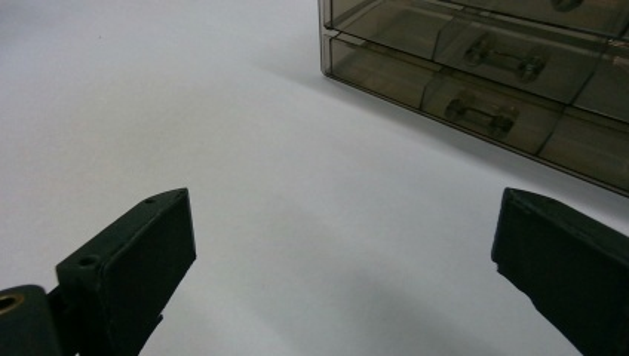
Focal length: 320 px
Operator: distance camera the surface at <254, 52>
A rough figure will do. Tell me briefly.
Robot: Roughly 28 cm.
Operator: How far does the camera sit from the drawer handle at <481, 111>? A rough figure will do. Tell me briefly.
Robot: 18 cm.
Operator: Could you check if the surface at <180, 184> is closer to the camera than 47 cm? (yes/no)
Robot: yes
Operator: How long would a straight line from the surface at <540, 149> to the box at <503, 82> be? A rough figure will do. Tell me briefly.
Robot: Roughly 4 cm in a straight line.
